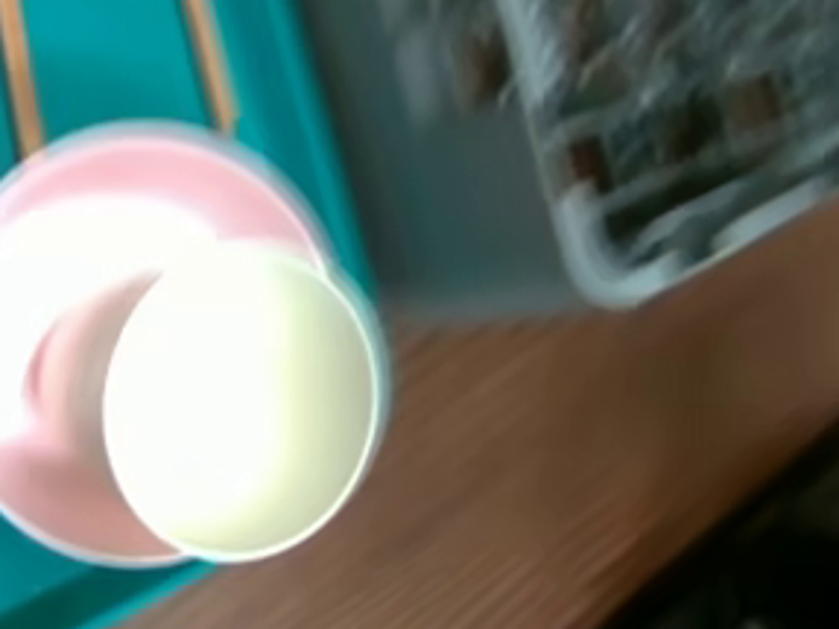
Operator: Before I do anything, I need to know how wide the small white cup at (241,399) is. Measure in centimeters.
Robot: around 8cm
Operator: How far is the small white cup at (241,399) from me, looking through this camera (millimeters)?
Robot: around 312mm
